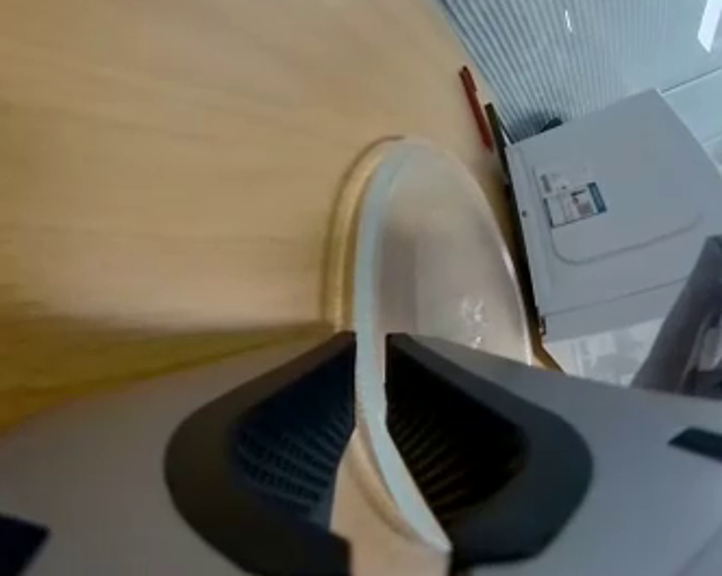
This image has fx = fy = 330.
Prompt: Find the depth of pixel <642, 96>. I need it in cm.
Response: The depth is 30 cm.

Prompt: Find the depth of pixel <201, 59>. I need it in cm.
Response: The depth is 9 cm.

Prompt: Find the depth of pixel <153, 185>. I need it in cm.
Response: The depth is 8 cm.

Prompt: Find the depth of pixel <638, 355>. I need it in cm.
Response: The depth is 36 cm.

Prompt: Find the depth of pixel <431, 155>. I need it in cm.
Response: The depth is 20 cm.

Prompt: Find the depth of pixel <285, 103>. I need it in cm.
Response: The depth is 12 cm.

